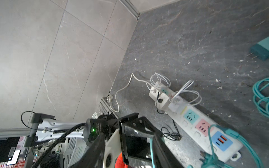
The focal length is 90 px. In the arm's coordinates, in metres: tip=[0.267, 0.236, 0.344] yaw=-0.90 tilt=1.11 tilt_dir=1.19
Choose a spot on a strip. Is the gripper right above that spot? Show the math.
Strip: at (231, 148)
Going straight down, the gripper lands at: (197, 131)
Offset right in the image ~ 0.064 m
Offset up in the image ~ -0.037 m
Image right, in the arm's axes = (cos(yaw), sin(yaw)) = (cos(-0.90), sin(-0.90)) = (0.622, -0.783)
Image up, in the arm's axes = (-sin(yaw), cos(yaw)) = (0.783, 0.622)
Move = offset right * image right + offset up * image up = 0.064 * (0.622, -0.783) + (-0.037) * (0.783, 0.622) = (0.011, -0.073) m
Goal = tip + move = (0.267, 0.236) + (0.011, -0.073) = (0.278, 0.163) m
Distance to move = sqrt(0.011**2 + (-0.073)**2) = 0.074 m
Lined up (within 0.02 m)? 0.074 >= 0.02, so no
